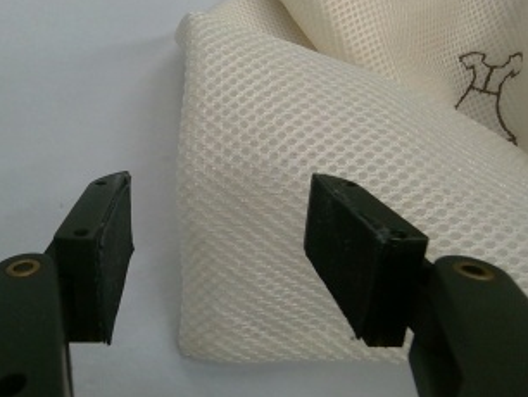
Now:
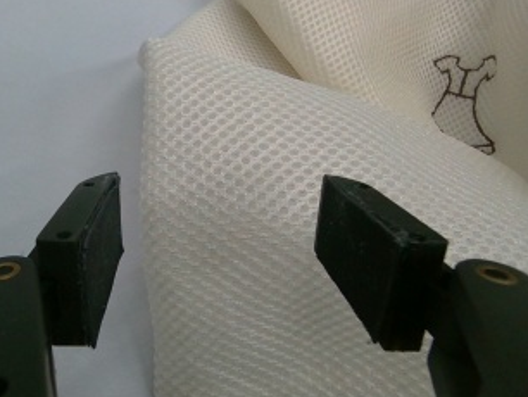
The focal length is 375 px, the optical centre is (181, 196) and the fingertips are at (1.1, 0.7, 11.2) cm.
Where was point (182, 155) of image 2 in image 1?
[220, 129]
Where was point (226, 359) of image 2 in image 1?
[250, 310]
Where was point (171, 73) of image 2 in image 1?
[210, 47]
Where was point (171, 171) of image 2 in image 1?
[209, 144]
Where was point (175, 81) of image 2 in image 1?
[214, 55]
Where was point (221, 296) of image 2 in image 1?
[247, 263]
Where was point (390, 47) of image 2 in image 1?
[417, 40]
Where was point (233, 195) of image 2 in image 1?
[261, 173]
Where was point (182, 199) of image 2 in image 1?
[218, 170]
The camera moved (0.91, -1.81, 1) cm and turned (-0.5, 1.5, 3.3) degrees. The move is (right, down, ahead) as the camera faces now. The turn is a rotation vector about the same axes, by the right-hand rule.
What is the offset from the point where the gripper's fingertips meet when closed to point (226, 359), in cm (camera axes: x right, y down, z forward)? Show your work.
Same point in image 1: (250, 310)
Lens distortion: small
Without the rotation = (250, 310) rotated by (0.5, -1.5, -3.3) degrees = (246, 302)
Disparity in y = 302 - 359 = -57 px
Pixels from centre = 302 - 196 = 106 px
Depth = (focal length · move down - pixels from centre · move ahead) / disparity = (375 · (-1.81) - 106 · 1) / (-57) = (-678.75 - 106) / (-57) = -784.75 / (-57) = 13.8 cm
Right of the camera = (x - centre x) · depth / focal length = (226 - 181) · 13.8 / 375 = 1.7 cm
Down from the camera = (y - centre y) · depth / focal length = (359 - 196) · 13.8 / 375 = 6.0 cm
Offset = (right, down, depth) - fingertips = (1.7, 6.0, 13.8) - (1.1, 0.7, 11.2) = (0.6, 5.3, 2.6) cm
Between the fingers? no
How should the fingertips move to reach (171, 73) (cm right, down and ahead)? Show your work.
Same point in image 1: (210, 47)
Lens distortion: small
Without the rotation = (210, 47) rotated by (0.5, -1.5, -3.3) degrees = (192, 42)
Disparity in y = 42 - 73 = -31 px
Pixels from centre = 42 - 196 = -154 px
Depth = (focal length · move down - pixels from centre · move ahead) / disparity = (375 · (-1.81) - (-154) · 1) / (-31) = (-678.75 - (-154)) / (-31) = -524.75 / (-31) = 16.9 cm
Right of the camera = (x - centre x) · depth / focal length = (171 - 181) · 16.9 / 375 = -0.5 cm
Down from the camera = (y - centre y) · depth / focal length = (73 - 196) · 16.9 / 375 = -5.5 cm
Offset = (right, down, depth) - fingertips = (-0.5, -5.5, 16.9) - (1.1, 0.7, 11.2) = (-1.6, -6.2, 5.7) cm
Between the fingers? no
